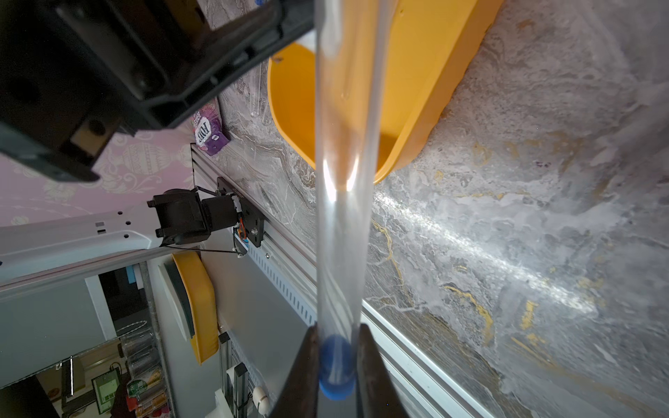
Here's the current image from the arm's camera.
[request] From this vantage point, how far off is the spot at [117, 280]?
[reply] That's 77.1 cm.
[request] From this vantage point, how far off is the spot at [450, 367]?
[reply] That's 22.3 cm.
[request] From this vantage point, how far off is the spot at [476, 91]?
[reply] That's 16.8 cm.
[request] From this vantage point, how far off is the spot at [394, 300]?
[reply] That's 25.6 cm.
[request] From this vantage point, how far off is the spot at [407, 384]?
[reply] That's 26.5 cm.
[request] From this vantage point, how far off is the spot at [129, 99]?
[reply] That's 8.5 cm.
